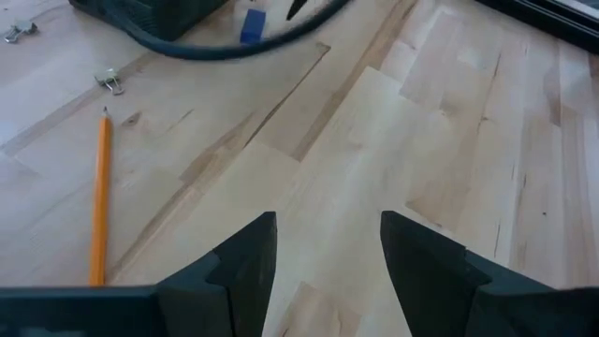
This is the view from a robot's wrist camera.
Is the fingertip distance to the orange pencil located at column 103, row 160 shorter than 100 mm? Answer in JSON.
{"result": false}

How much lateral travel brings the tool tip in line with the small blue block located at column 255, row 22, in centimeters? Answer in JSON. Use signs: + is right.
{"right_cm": -6.1}

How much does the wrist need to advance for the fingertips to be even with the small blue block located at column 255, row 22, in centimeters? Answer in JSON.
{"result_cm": 26.0}

